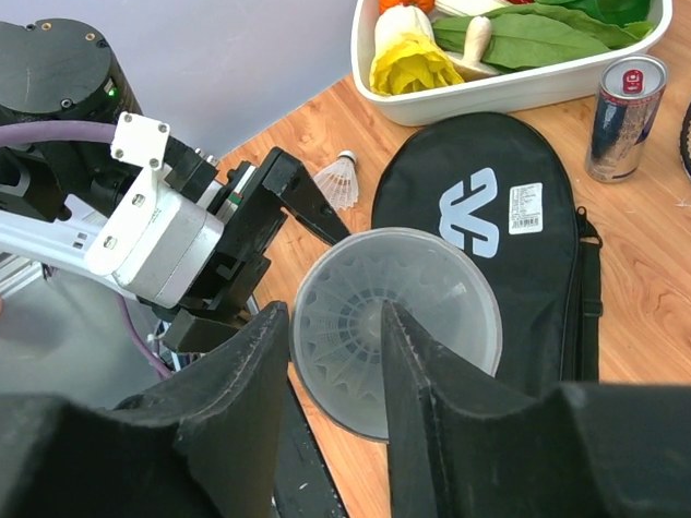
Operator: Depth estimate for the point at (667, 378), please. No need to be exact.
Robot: Around 16 inches.
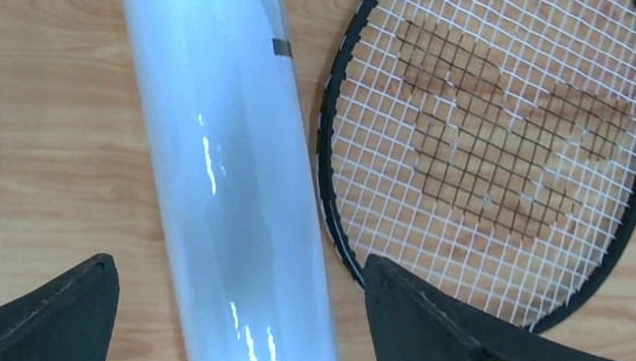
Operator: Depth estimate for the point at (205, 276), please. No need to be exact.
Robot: Around 7 inches.
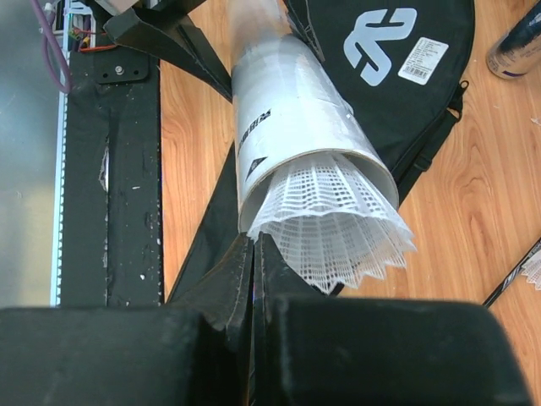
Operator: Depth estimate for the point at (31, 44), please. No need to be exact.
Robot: Around 18 inches.
